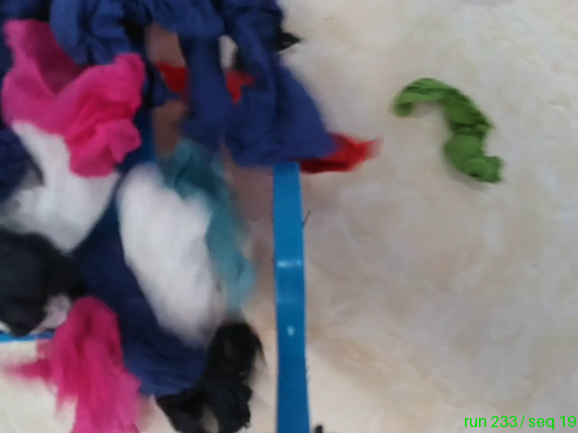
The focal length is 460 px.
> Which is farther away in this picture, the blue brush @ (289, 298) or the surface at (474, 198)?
surface at (474, 198)
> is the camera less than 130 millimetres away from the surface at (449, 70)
No.
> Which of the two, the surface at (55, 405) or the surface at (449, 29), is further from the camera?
surface at (449, 29)
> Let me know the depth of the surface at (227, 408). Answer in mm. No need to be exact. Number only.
207
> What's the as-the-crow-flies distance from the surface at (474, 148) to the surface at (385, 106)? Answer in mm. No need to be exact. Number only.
54
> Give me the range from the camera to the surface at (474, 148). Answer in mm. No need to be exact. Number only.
239
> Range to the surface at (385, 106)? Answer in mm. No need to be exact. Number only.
251
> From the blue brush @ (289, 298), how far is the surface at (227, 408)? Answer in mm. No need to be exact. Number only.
122
